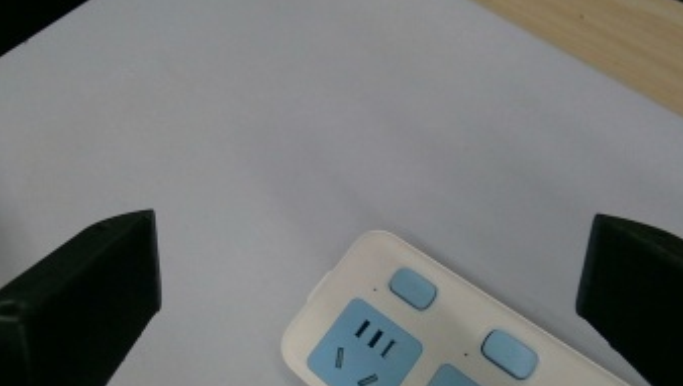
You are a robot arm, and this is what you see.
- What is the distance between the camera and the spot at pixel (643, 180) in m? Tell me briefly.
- Roughly 0.215m.
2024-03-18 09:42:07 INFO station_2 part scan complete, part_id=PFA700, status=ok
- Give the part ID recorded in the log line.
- PFA700
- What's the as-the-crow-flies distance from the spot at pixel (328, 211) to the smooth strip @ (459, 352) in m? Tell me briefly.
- About 0.099m.
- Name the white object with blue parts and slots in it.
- A power strip
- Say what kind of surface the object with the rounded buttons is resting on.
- A plain, pale grey surface
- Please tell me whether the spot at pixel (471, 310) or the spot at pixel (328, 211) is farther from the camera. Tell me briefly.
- The more distant is the spot at pixel (328, 211).
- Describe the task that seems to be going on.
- The gripper seems to be approaching a power strip, perhaps to pick it up or press a switch.
